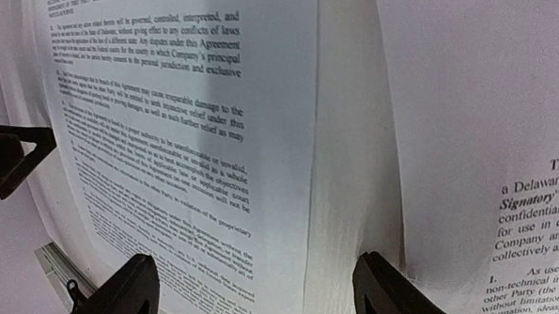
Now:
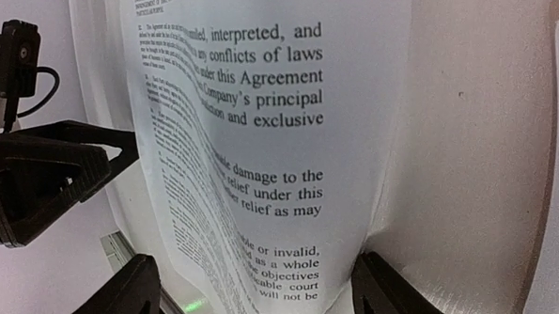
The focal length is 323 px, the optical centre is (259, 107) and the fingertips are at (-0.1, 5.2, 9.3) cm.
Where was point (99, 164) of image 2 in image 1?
[13, 150]
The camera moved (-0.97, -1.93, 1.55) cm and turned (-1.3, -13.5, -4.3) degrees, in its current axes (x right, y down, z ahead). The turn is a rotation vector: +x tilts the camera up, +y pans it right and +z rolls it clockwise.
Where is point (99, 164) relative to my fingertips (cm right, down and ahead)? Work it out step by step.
Match in image 1: (13, 150)
Lens distortion: significant, but it mostly cancels in the depth
With the camera's turn undone = (13, 150) rotated by (1.3, 13.5, 4.3) degrees = (115, 124)
Disparity in y = 124 - 164 = -40 px
Pixels from centre = 124 - 107 = 17 px
Depth = (focal length · move down - pixels from centre · move ahead) / disparity = (323 · (-1.93) - 17 · 1.55) / (-40) = (-623.39 - 26.35) / (-40) = -649.74 / (-40) = 16.2 cm
Right of the camera ≈ -8.8 cm
Down from the camera ≈ 3.2 cm
From the fingertips = (right, down, depth) - fingertips = (-8.8, 3.2, 16.2) - (-0.1, 5.2, 9.3) = (-8.7, -2.0, 6.9) cm
If I closed now, would that point be between the fingertips? no
